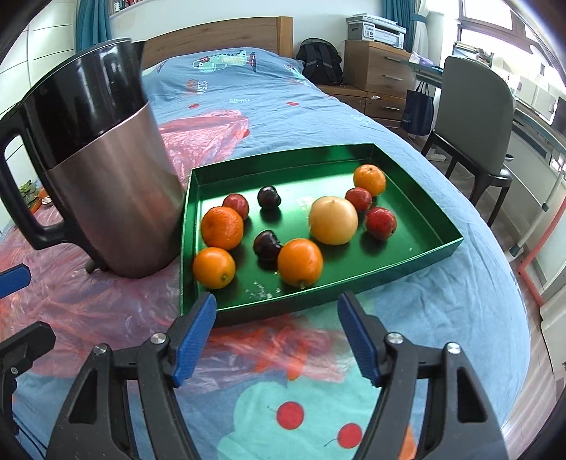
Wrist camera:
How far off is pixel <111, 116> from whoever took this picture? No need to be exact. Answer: around 111 mm
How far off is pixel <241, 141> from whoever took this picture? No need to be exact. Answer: around 388 mm
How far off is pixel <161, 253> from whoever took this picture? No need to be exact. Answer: around 214 mm
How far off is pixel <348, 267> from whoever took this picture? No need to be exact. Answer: around 206 mm
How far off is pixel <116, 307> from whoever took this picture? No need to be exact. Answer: around 170 mm
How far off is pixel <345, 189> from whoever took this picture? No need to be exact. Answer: around 286 mm
